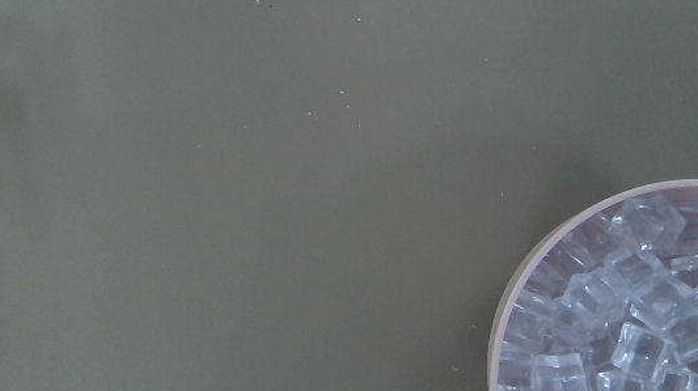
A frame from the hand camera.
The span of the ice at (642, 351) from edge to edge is 2.5 cm.
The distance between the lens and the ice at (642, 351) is 31.2 cm.
